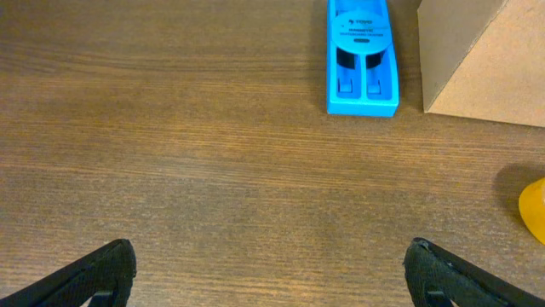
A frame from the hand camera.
Operator: The blue block: nearer than 0.078 metres to the end effector's fingertips?
Robot: no
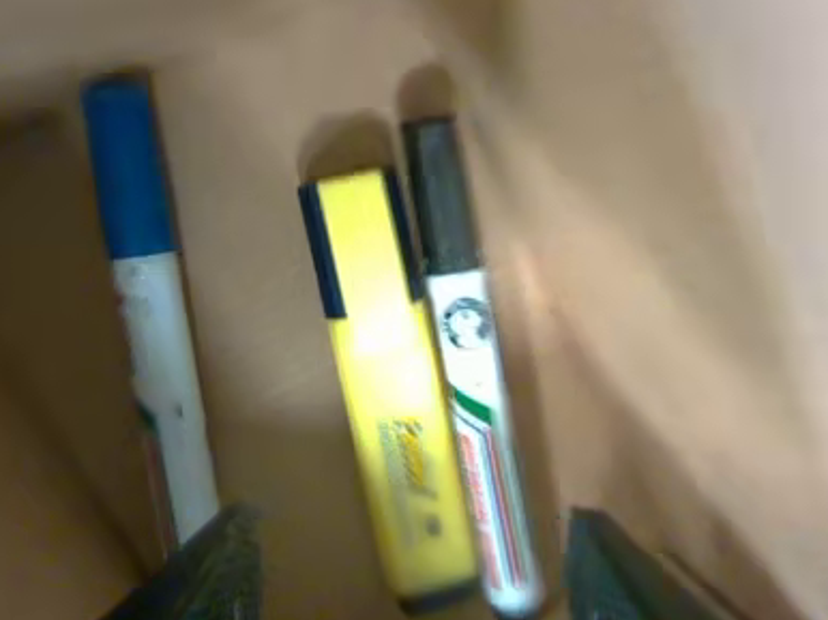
Operator: The yellow highlighter @ column 378, row 395: nearer than 0.052 metres to the end effector's fingertips?
Robot: no
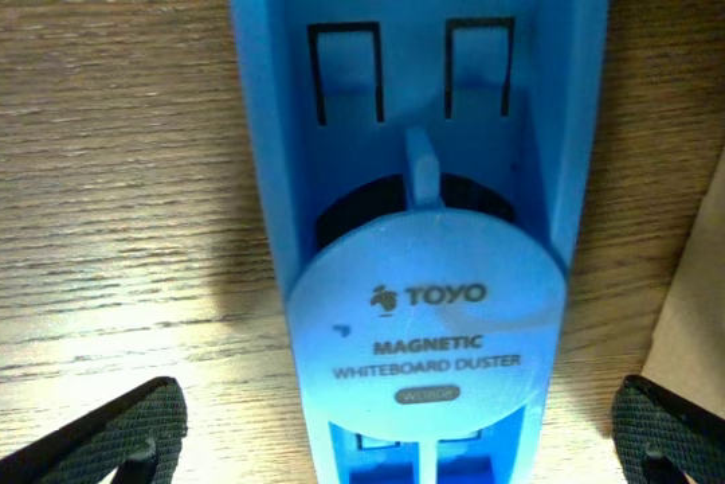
Operator: The magnetic whiteboard duster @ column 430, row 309: nearer than 0.063 metres to the end effector's fingertips?
Robot: yes
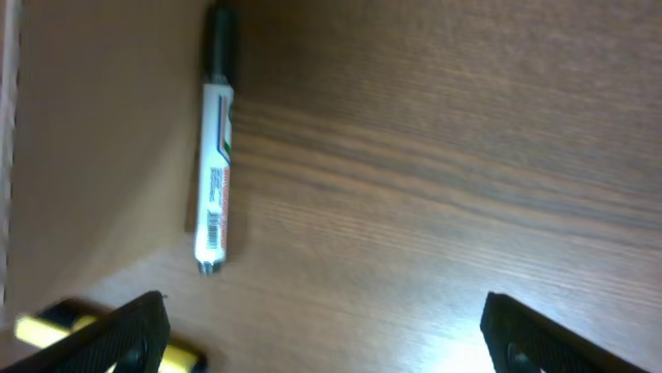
Operator: The white marker: nearer than 0.2 metres to the end effector's fingertips?
Robot: yes
